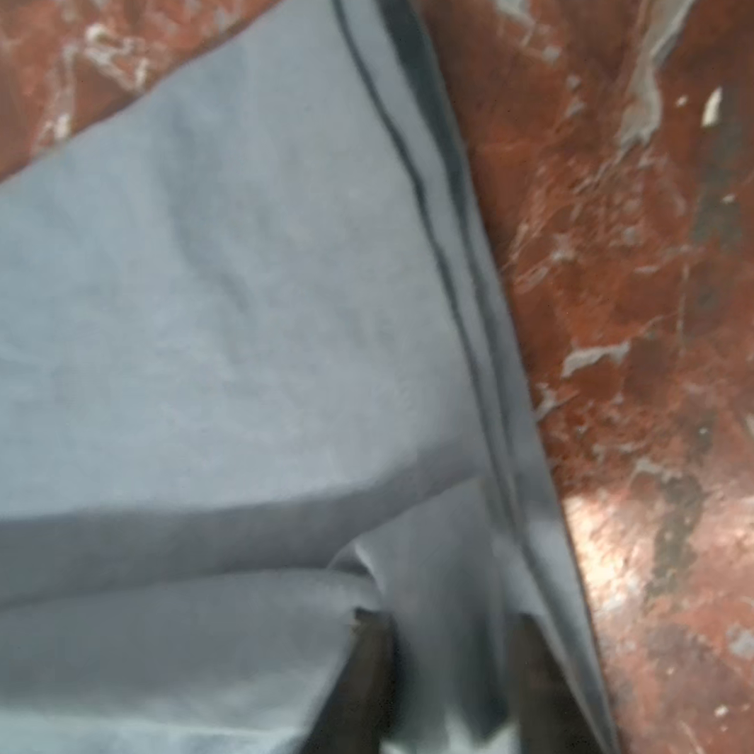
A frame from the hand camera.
- Say whether the arm needs to shift left or right to align with the grey t-shirt @ (151, 302).
1. left 2. right
- 1.
- Does the hand have to go higher or lower in its camera image to point at the grey t-shirt @ (151, 302)?
1. up 2. down
- 1.
- How far forward along the gripper's axis does the grey t-shirt @ (151, 302) sit relative to the gripper's fingertips?
1. 19 mm 2. 32 mm 3. 54 mm 4. 90 mm
- 3.
